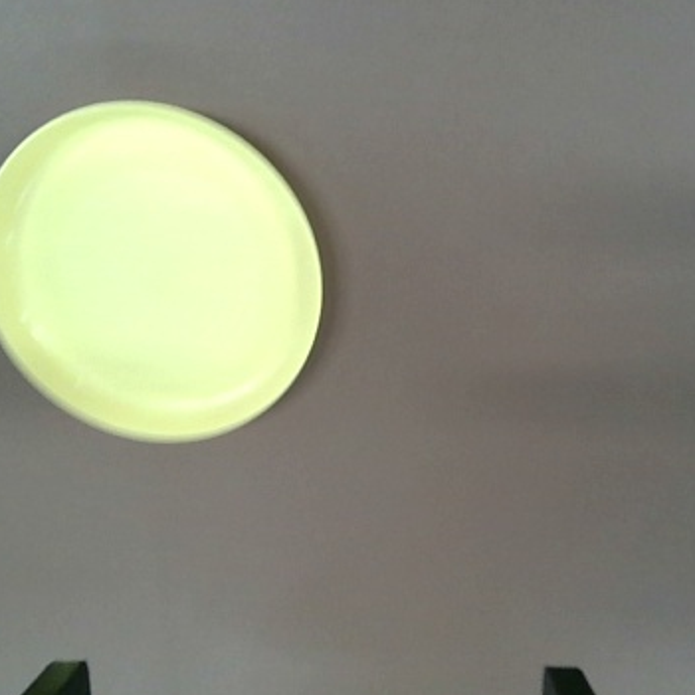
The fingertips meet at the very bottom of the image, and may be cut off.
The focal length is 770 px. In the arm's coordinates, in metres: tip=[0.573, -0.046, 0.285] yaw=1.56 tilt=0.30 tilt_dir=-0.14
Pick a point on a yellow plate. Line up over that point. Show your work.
Yellow plate: at (147, 266)
Spot straight below the gripper: (369, 304)
Gap right in the picture: about -0.122 m
Gap up in the picture: about 0.024 m
Picture right, in the arm's axes = (cos(yaw), sin(yaw)) = (cos(1.56), sin(1.56)) = (0.011, 1.000)
Picture up, in the arm's axes = (-sin(yaw), cos(yaw)) = (-1.000, 0.011)
Move = gap right * picture right + gap up * picture up = -0.122 * (0.011, 1.000) + 0.024 * (-1.000, 0.011) = (-0.025, -0.122) m
Target = tip + move = (0.573, -0.046) + (-0.025, -0.122) = (0.548, -0.168) m
Distance to move = sqrt((-0.025)^2 + (-0.122)^2) = 0.125 m
Already lined up (within 0.02 m)? 0.125 >= 0.02, so no
